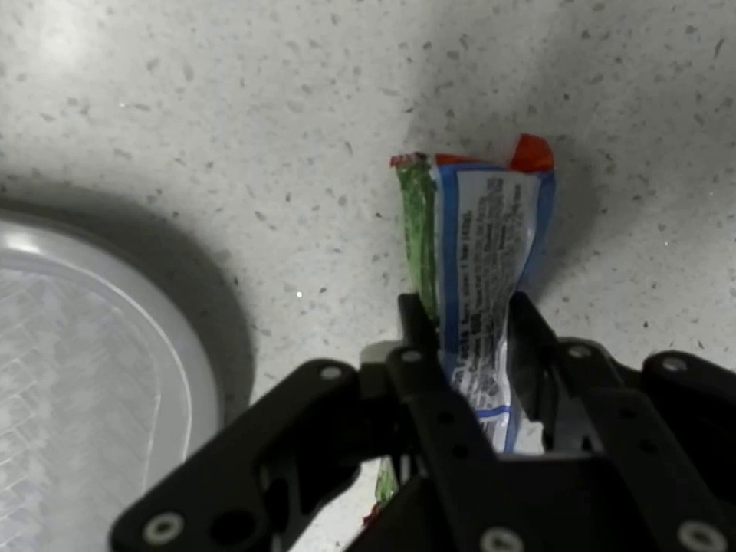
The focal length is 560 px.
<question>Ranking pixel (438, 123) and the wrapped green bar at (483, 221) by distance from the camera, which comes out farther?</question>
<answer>pixel (438, 123)</answer>
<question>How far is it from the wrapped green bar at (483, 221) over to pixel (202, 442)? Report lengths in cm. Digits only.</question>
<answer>10.6</answer>
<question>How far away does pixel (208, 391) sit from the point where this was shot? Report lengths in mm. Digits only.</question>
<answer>165</answer>
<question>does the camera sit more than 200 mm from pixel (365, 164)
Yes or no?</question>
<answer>No</answer>
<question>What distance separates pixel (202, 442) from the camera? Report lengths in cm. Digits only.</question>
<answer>17.0</answer>
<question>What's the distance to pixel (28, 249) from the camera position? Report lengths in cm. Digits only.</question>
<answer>14.4</answer>
